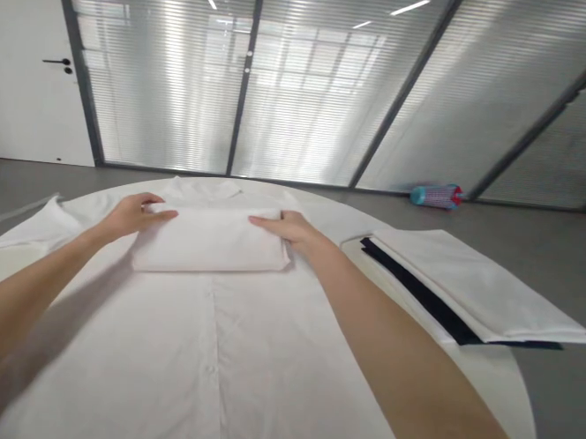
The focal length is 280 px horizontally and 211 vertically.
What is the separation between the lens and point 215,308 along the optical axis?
389mm

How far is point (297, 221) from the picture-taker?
459 mm

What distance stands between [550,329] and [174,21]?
4018mm

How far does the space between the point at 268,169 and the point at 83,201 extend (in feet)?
9.808

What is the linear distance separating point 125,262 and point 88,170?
2.210m

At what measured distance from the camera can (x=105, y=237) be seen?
0.341 metres

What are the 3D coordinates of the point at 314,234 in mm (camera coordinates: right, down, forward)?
(27, 28, 422)

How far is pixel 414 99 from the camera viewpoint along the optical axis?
8.094 ft

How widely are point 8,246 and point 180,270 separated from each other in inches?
11.89

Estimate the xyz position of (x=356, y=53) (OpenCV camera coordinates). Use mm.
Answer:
(1327, -4738, 6088)

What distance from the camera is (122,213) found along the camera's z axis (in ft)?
1.210

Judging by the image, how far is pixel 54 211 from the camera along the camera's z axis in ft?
1.576

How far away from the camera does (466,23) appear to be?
253.6 centimetres

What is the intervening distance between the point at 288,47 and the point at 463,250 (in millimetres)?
8231

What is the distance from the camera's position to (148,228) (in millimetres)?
418

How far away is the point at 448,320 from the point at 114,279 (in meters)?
0.466

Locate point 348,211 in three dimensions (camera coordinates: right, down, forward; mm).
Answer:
(124, -26, 706)

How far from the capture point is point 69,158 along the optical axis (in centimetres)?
190.7
